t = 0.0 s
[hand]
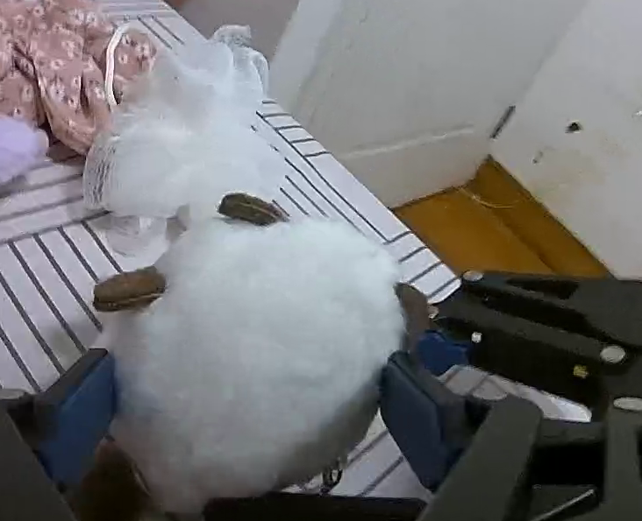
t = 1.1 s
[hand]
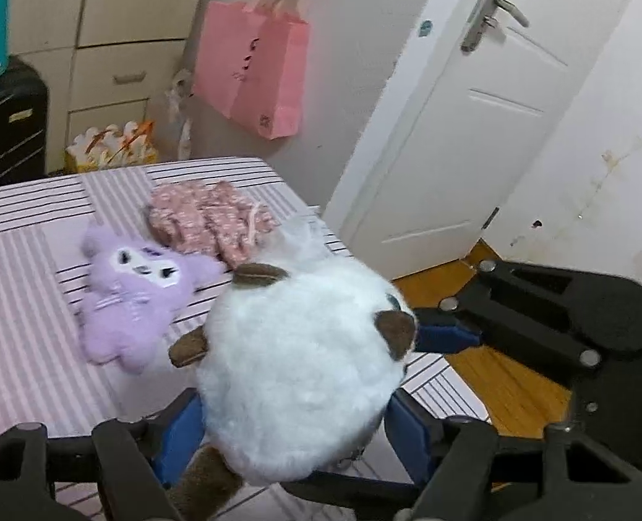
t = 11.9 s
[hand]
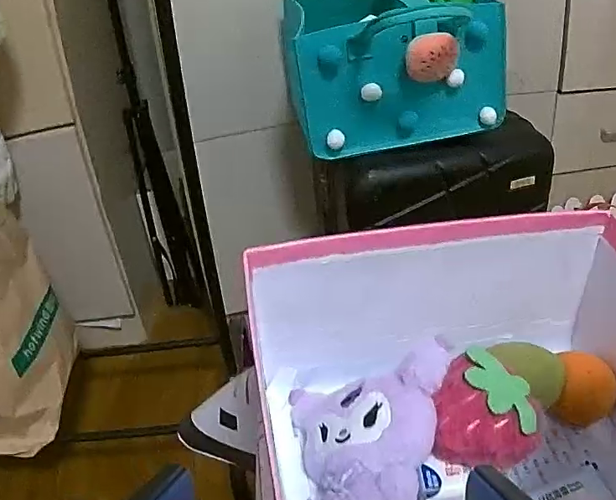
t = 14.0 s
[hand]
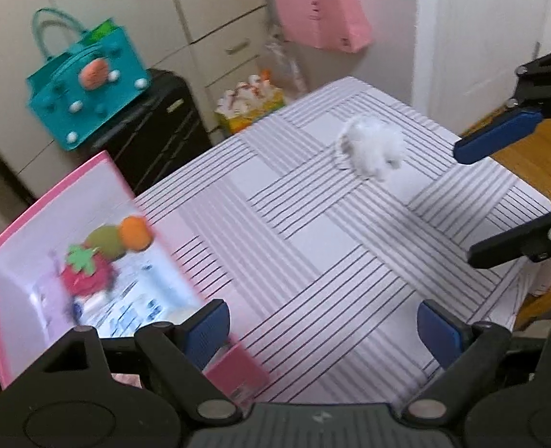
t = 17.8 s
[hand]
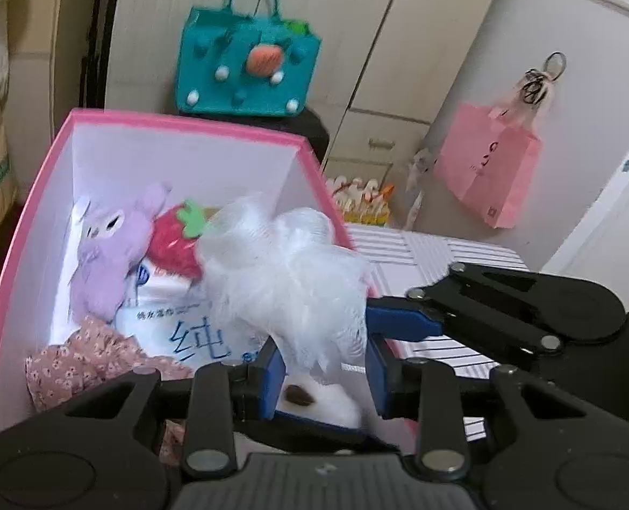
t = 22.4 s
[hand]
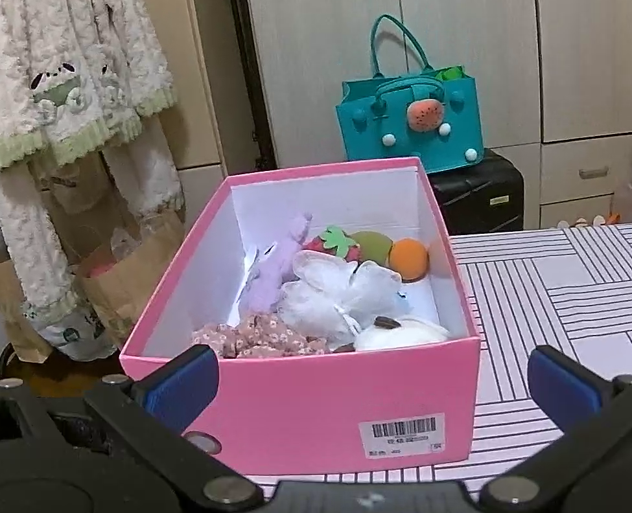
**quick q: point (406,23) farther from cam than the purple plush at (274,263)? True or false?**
True.

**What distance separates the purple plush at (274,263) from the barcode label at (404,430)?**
Around 0.221 metres, point to point.

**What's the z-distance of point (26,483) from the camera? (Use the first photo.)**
Around 0.073 metres.

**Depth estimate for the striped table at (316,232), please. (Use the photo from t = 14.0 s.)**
About 0.385 metres.

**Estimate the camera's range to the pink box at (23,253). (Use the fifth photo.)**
Roughly 0.177 metres from the viewpoint.

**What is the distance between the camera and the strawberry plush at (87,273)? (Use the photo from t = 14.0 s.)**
I'd say 0.338 metres.

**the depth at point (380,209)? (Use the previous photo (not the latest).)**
1.336 metres.

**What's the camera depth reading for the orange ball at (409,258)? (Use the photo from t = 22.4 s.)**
Somewhere near 0.463 metres.

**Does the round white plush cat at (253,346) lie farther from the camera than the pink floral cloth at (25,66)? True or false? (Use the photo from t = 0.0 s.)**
False.

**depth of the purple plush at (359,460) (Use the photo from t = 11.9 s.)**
Looks like 0.275 metres.

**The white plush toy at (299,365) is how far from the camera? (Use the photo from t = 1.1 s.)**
Roughly 0.130 metres from the viewpoint.

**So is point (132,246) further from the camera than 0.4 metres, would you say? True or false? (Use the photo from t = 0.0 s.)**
False.

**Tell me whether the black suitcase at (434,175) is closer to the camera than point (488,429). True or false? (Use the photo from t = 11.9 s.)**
False.

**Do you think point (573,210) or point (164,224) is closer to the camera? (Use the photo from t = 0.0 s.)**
Point (164,224), I think.

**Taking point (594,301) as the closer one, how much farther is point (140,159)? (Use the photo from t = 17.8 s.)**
Roughly 0.171 metres farther from the camera.

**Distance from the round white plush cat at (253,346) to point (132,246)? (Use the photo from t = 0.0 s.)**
I'd say 0.108 metres.

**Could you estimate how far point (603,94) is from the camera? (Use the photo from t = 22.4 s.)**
About 1.094 metres.

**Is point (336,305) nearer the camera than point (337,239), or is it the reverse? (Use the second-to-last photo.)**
point (336,305)

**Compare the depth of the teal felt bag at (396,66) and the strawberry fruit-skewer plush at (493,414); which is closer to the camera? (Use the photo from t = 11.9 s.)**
The strawberry fruit-skewer plush is in front.

